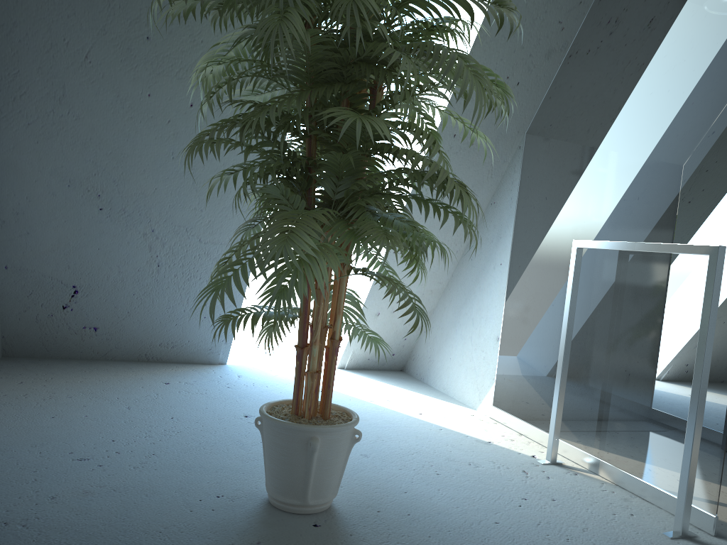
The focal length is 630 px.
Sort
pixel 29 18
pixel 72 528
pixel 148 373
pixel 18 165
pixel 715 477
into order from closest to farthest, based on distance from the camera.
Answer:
pixel 72 528 < pixel 715 477 < pixel 29 18 < pixel 18 165 < pixel 148 373

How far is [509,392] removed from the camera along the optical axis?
290 centimetres

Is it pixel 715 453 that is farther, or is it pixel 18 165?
pixel 18 165

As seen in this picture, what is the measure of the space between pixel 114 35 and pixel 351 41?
117 centimetres

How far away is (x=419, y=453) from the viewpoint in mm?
2363

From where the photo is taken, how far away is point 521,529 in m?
1.78

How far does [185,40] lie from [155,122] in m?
0.36

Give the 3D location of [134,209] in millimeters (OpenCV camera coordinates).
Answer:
(-1009, -277, 2774)

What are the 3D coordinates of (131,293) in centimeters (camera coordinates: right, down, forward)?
(-113, 10, 308)

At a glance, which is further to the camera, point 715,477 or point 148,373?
point 148,373

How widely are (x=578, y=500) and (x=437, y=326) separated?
1622 millimetres

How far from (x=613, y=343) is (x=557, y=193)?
72 cm

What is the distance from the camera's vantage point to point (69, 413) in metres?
2.37

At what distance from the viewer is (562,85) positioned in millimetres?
2739

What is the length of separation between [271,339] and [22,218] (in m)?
1.40

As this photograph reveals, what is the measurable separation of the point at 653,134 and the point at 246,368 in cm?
235

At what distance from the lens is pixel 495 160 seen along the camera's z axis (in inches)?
120

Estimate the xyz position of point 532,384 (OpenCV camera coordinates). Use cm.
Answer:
(74, 49, 275)

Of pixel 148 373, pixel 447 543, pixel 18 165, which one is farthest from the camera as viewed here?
pixel 148 373

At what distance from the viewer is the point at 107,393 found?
2.70 meters

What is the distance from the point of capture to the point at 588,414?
2.41 metres

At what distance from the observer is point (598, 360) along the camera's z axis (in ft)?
7.85

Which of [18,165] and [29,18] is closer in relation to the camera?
[29,18]
